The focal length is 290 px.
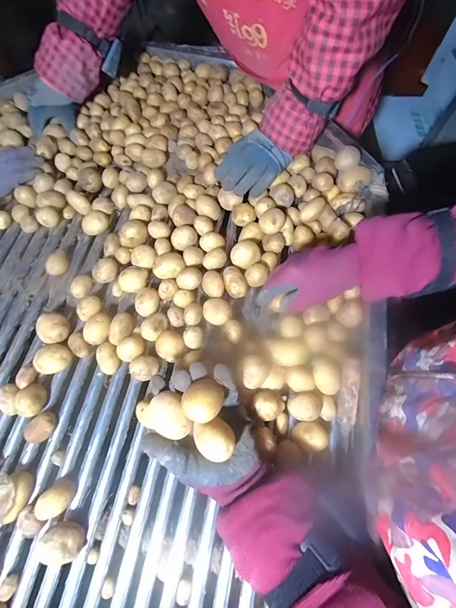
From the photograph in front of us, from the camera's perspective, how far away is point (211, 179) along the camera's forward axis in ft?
1.871

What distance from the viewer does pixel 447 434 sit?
8.06 inches

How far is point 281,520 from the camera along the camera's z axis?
29.5cm

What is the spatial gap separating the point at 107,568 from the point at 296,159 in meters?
0.722

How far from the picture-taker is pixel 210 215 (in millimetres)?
547

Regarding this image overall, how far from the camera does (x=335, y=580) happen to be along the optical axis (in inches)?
10.54

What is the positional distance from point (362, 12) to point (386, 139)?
0.990 m

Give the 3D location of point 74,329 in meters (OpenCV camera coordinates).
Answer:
(-0.252, 0.043, 0.483)

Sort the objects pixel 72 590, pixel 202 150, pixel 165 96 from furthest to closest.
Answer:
pixel 165 96
pixel 202 150
pixel 72 590

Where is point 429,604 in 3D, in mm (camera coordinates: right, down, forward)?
(131, 195, 190)

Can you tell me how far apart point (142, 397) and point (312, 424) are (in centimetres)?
25.9

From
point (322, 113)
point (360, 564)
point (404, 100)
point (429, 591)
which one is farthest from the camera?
point (404, 100)

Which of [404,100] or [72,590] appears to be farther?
[404,100]

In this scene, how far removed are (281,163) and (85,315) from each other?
44.7 centimetres

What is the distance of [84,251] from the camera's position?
0.571 metres

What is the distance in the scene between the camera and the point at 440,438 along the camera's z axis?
20.8cm

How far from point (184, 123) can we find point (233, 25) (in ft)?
0.630

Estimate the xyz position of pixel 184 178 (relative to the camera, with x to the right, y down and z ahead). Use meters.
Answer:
(-0.089, -0.254, 0.596)

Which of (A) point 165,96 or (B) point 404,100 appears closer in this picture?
(A) point 165,96

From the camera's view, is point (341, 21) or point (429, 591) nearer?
point (429, 591)

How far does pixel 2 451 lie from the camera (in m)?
0.422

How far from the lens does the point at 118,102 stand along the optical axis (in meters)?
0.696

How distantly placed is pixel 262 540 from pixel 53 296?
1.614ft
